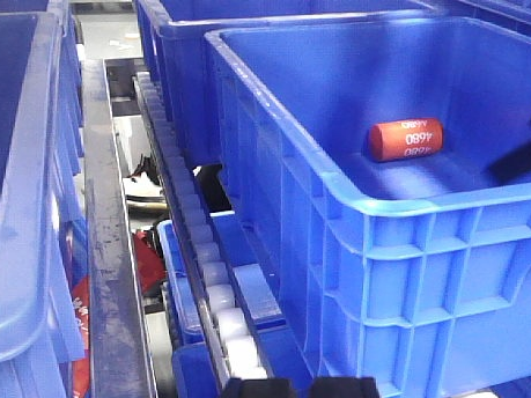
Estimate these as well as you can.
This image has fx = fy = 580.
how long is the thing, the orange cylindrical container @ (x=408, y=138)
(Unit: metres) 0.087 metres
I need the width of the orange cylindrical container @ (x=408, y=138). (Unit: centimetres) 4.4 centimetres
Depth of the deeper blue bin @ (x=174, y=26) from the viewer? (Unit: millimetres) 600 millimetres
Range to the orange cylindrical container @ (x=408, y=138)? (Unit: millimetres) 685 millimetres
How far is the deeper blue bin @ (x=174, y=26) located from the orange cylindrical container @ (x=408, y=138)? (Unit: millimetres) 291 millimetres
